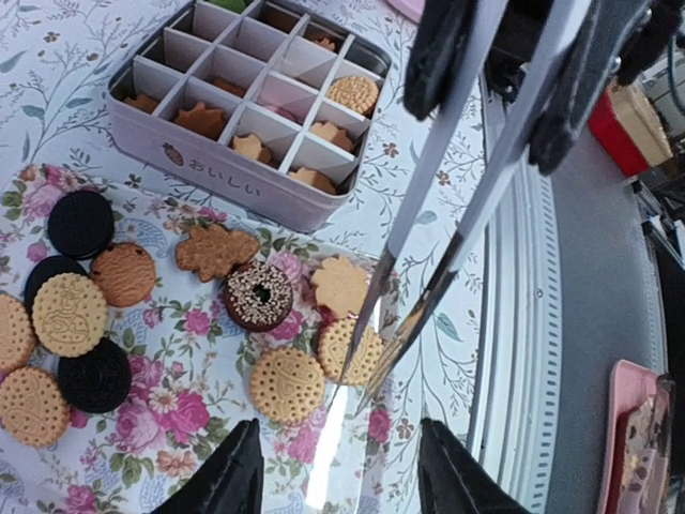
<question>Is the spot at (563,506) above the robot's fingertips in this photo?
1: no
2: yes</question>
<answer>1</answer>
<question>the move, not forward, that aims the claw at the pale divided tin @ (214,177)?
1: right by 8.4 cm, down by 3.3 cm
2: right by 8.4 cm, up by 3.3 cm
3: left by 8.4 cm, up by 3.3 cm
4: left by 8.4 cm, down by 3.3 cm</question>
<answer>3</answer>
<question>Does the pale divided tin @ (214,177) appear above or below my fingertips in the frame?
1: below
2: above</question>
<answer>2</answer>
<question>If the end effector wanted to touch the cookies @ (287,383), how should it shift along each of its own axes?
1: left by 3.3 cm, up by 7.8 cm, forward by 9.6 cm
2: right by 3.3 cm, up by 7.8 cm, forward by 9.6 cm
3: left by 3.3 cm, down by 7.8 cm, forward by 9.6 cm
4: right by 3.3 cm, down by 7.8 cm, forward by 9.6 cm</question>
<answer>3</answer>
